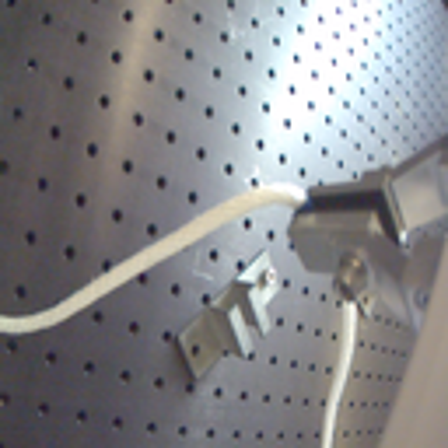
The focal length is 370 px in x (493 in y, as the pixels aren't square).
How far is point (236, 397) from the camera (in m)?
0.270
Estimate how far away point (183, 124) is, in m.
0.246
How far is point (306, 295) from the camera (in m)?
0.312
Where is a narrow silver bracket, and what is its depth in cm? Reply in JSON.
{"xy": [222, 327], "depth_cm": 24.8}
